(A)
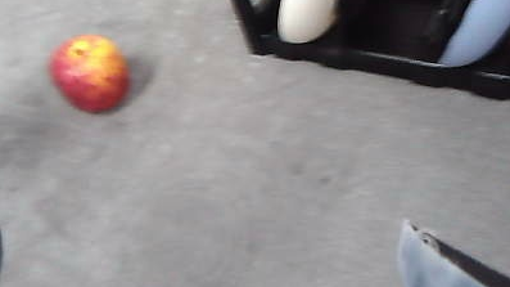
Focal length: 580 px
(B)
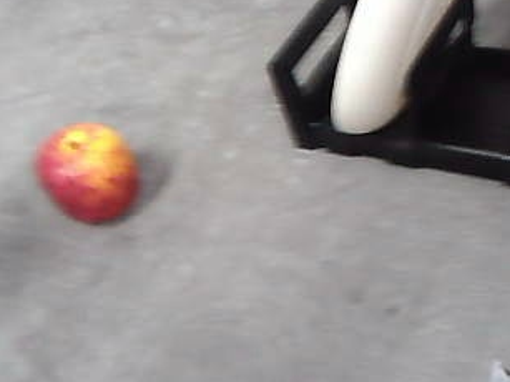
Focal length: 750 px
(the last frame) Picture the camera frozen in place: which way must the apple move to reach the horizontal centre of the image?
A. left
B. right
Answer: B
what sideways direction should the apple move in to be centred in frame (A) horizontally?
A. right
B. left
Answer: A
